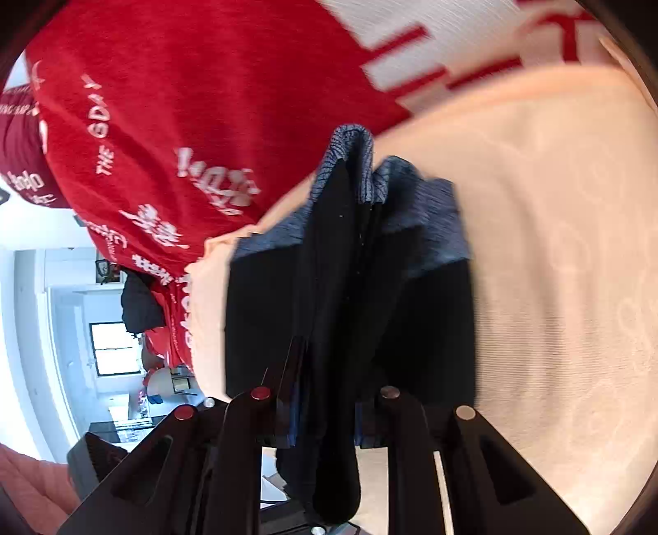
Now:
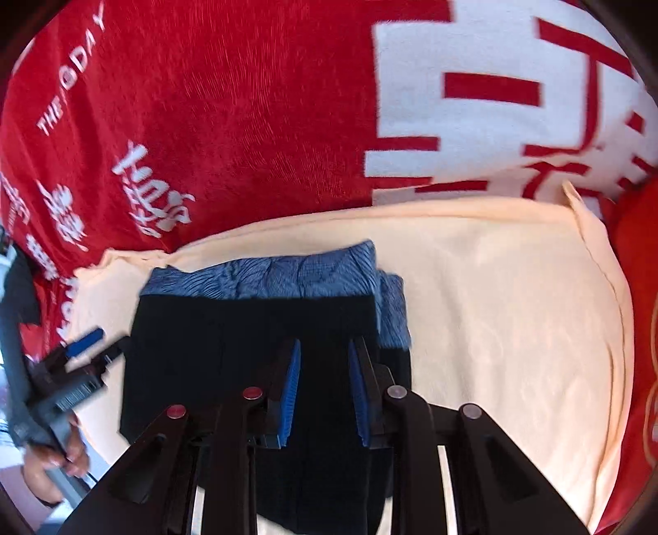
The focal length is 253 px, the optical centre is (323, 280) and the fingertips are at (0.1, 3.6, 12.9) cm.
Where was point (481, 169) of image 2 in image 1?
[491, 41]
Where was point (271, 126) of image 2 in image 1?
[268, 86]
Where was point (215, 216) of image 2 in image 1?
[277, 178]
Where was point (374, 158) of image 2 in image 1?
[377, 69]
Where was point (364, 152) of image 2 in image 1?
[364, 68]
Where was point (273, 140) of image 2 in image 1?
[279, 96]
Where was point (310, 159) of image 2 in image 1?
[323, 96]
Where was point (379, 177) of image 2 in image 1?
[396, 87]
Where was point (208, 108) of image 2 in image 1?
[214, 97]
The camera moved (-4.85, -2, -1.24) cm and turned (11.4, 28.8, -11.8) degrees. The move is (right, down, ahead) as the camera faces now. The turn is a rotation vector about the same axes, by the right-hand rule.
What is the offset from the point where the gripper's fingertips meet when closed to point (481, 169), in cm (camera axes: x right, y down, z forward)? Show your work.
Match in image 1: (491, 41)
Lens distortion: too large to triangulate
Estimated depth ~ 15.7 cm
Right of the camera ~ 12.5 cm
Down from the camera ~ -8.7 cm
Offset = (right, down, depth) - fingertips = (12.5, -8.7, 15.7) - (0.1, 3.6, 12.9) = (12.4, -12.3, 2.8) cm
Between the fingers? no
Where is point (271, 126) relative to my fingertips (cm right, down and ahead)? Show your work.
Match in image 1: (268, 86)
Lens distortion: too large to triangulate
Estimated depth ~ 15.6 cm
Right of the camera ~ -3.7 cm
Down from the camera ~ -11.1 cm
Offset = (right, down, depth) - fingertips = (-3.7, -11.1, 15.6) - (0.1, 3.6, 12.9) = (-3.8, -14.7, 2.7) cm
Between the fingers? no
